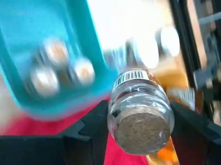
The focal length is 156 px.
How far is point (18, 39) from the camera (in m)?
0.23
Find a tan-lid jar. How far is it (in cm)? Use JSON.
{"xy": [141, 121], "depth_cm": 8.1}
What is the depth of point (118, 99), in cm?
9.4
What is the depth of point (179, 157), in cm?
8.3
